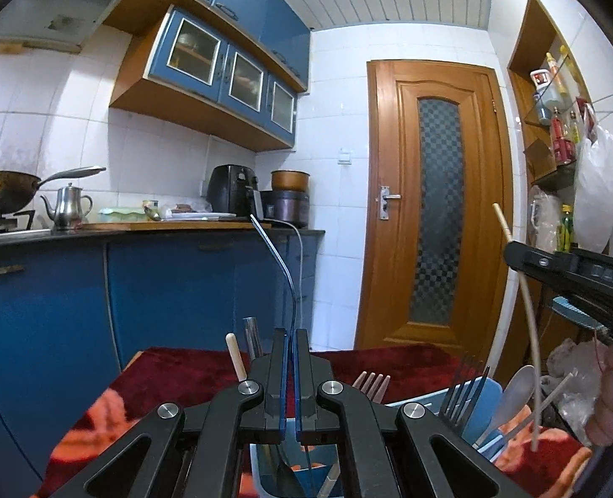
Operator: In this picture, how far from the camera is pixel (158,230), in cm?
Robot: Depth: 56.6 centimeters.
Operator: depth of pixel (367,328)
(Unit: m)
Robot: I'd estimate 1.402 meters.
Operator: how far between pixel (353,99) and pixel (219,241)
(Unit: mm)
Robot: Close to 1248 millimeters.
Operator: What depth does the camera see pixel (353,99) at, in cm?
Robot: That's 142.7 centimeters.
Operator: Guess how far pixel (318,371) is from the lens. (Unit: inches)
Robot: I'd say 3.4 inches.
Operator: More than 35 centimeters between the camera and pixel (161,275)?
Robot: Yes.
